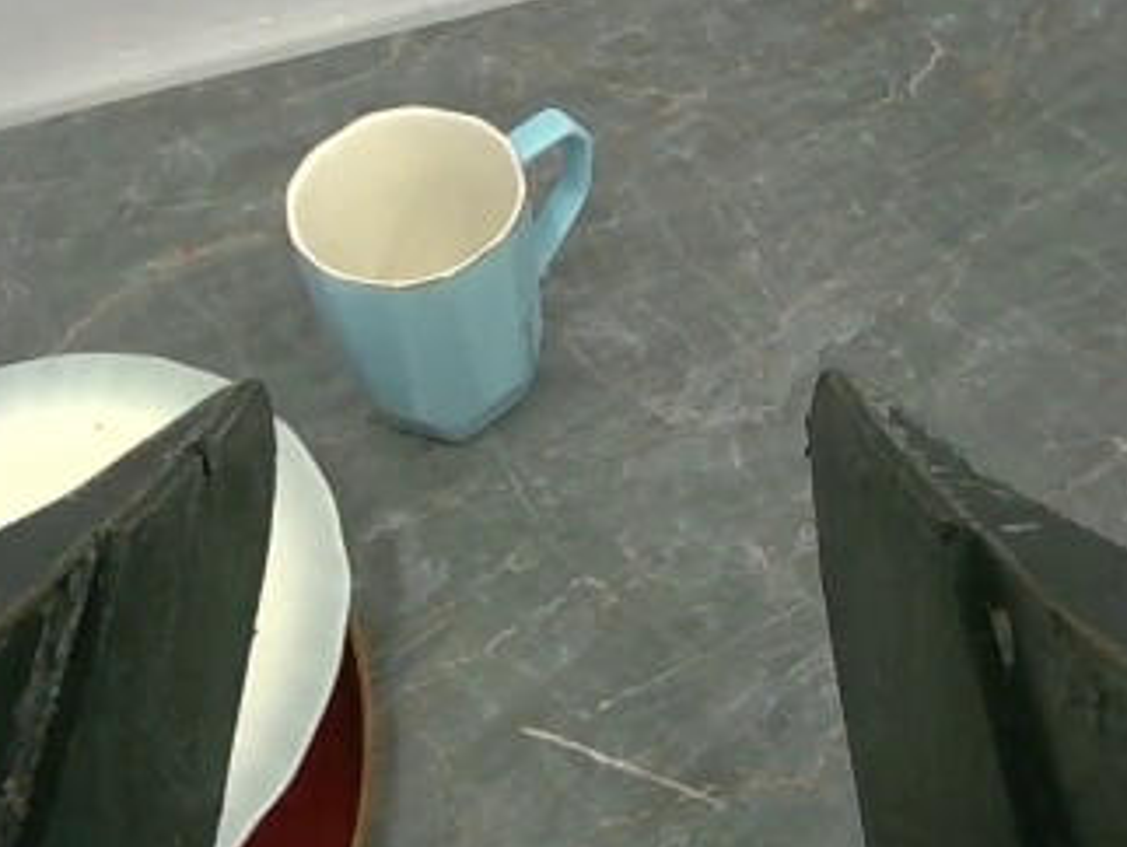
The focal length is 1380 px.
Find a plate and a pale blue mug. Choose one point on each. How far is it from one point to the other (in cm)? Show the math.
Plate: pixel (5, 439), depth ≈ 47.9 cm
Pale blue mug: pixel (418, 239), depth ≈ 50.6 cm
Offset in the image plane ≈ 15.9 cm
Depth offset = 50.6 − 47.9 = 2.7 cm
Straight-line distance = √(offset in the image plane² + depth offset²) = √(15.9² + 2.7²) = 16.1 cm
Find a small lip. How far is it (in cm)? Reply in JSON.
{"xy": [302, 253], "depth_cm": 44.8}
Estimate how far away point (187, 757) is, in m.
0.114
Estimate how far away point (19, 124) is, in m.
0.675
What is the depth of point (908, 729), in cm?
10.9
